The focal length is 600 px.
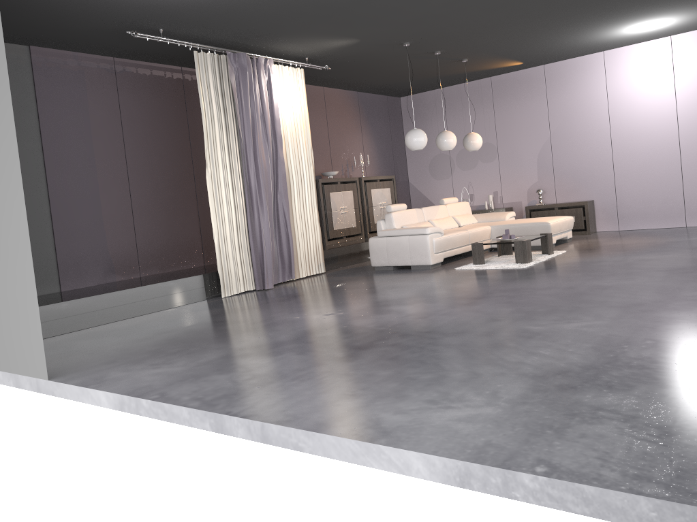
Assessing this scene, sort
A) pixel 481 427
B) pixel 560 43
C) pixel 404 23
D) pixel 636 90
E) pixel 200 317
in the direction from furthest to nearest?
1. pixel 636 90
2. pixel 560 43
3. pixel 404 23
4. pixel 200 317
5. pixel 481 427

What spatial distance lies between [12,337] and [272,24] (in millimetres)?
4232

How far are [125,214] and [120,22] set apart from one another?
90.3 inches

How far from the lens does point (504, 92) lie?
1096 centimetres

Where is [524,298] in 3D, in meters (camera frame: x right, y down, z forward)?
(1.45, 0.31, 4.99)

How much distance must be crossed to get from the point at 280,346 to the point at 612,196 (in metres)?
7.85

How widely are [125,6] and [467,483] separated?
17.4 feet

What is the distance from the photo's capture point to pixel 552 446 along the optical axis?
85.3 inches

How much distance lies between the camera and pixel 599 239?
9.11 meters

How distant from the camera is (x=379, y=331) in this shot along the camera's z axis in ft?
14.3

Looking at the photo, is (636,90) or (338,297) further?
(636,90)

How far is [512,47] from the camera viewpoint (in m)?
8.92

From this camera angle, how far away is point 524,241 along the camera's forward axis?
707cm

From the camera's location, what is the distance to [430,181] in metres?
12.1

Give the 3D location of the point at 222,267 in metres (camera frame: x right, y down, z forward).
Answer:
(-1.46, 0.08, 7.02)

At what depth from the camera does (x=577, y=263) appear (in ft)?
22.0

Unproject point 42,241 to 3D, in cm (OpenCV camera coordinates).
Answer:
(-332, -22, 655)

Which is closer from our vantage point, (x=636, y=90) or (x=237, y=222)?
(x=237, y=222)

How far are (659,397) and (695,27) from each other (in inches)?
333

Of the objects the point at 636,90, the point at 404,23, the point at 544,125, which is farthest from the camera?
the point at 544,125

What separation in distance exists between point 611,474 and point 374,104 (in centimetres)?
1033

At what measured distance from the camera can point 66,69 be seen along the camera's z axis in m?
6.75

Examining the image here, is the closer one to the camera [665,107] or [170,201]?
[170,201]
